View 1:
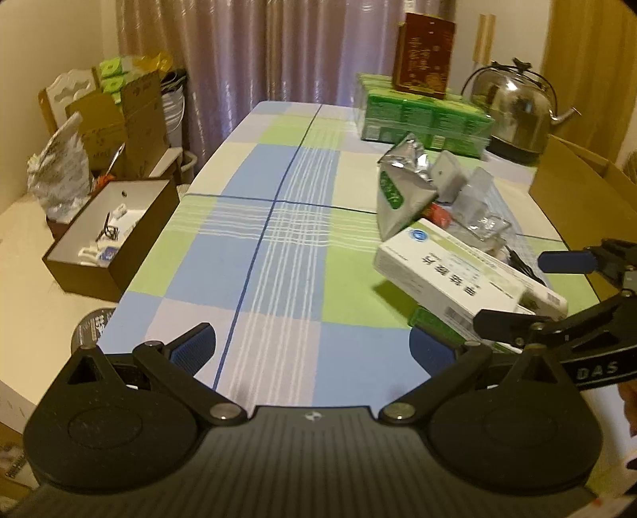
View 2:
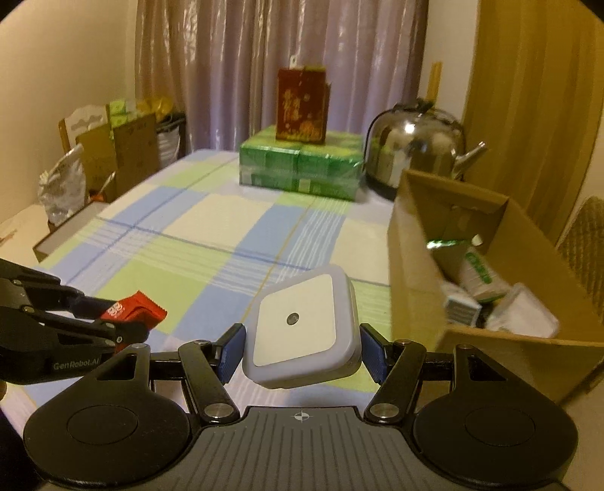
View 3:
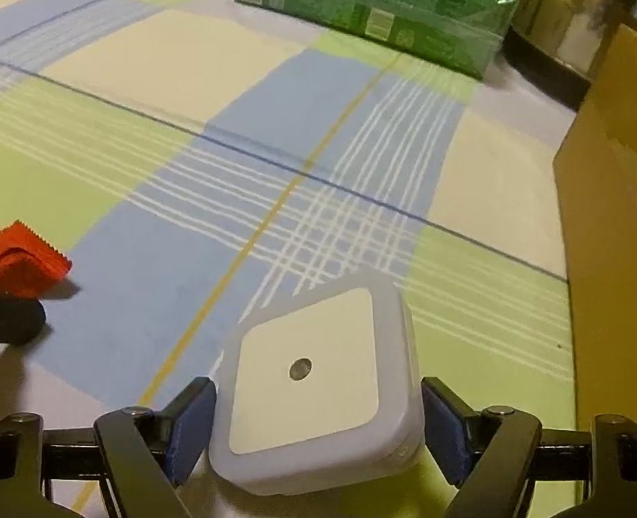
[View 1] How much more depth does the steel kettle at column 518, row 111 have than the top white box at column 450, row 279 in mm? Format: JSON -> {"result_mm": 290}
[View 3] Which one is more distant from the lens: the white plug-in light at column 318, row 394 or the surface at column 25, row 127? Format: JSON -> {"result": "surface at column 25, row 127"}
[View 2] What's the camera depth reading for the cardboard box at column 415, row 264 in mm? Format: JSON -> {"result_mm": 260}
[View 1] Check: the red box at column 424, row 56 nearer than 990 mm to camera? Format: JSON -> {"result": true}
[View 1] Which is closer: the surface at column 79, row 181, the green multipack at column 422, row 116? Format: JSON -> {"result": "green multipack at column 422, row 116"}
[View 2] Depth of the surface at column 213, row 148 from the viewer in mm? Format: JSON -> {"result_mm": 1585}
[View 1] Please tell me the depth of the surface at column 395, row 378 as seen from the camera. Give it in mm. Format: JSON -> {"result_mm": 210}
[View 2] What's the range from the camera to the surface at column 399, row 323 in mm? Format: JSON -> {"result_mm": 285}
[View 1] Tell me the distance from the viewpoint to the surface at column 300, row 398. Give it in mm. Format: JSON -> {"result_mm": 196}
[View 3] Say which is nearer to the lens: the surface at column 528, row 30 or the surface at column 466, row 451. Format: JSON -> {"result": "surface at column 466, row 451"}
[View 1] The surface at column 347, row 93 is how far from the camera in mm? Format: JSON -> {"result_mm": 1364}
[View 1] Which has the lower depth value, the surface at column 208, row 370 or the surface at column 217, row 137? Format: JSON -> {"result": "surface at column 208, row 370"}
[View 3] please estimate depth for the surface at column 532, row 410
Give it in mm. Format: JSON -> {"result_mm": 206}
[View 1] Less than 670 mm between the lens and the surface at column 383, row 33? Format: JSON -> {"result": false}
